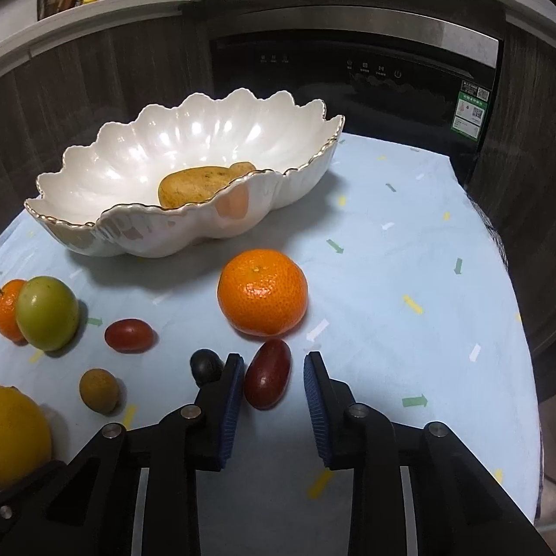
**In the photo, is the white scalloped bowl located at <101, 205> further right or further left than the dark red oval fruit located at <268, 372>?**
left

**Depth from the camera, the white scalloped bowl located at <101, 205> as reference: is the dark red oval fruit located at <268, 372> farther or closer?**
closer

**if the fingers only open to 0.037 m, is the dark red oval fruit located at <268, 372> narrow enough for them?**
yes

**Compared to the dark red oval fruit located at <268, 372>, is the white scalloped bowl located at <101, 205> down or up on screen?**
up

